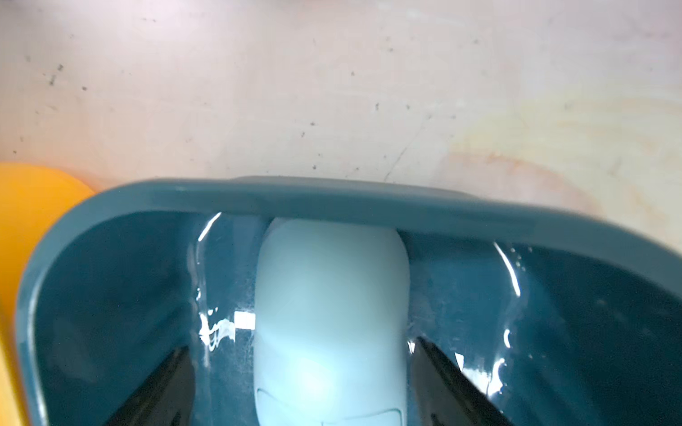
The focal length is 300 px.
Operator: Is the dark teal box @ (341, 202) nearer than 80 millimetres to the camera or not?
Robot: yes
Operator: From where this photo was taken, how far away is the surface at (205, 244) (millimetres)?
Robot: 122 millimetres
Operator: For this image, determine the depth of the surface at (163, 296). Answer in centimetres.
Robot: 11.5 centimetres
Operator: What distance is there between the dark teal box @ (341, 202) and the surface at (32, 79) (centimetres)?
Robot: 15.7 centimetres
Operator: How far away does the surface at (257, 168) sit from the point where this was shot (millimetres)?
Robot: 117 millimetres
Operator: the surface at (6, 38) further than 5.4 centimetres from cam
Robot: yes
